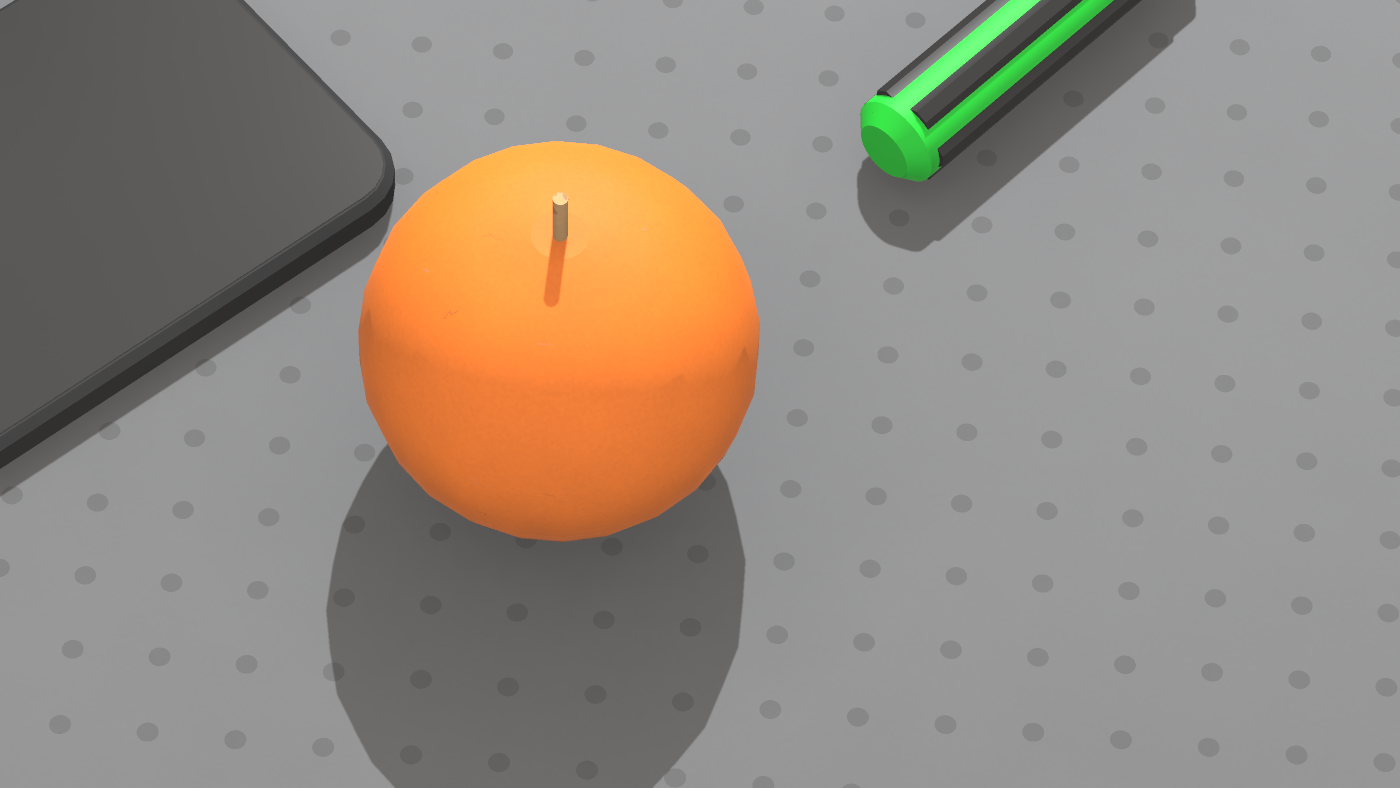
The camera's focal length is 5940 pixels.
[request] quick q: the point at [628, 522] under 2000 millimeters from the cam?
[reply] yes
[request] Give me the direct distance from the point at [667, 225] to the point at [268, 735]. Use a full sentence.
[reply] The vector from the point at [667, 225] to the point at [268, 735] has a length of 107 millimeters.
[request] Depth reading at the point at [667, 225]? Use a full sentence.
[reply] The point at [667, 225] appears at a camera distance of 965 millimeters.
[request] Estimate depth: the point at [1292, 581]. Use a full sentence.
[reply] From the lens, the point at [1292, 581] is about 998 millimeters away.
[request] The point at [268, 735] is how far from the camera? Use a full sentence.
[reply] The depth of the point at [268, 735] is 976 millimeters.
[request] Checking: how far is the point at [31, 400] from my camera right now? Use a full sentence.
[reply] The point at [31, 400] sits 1002 millimeters from the camera.
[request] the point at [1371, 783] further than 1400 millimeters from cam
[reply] no
